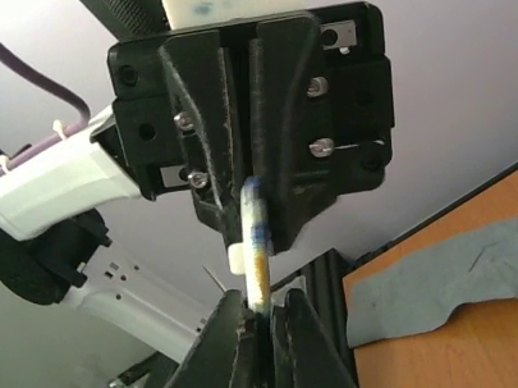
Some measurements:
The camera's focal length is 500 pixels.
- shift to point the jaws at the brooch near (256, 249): 2 mm left, 14 mm up
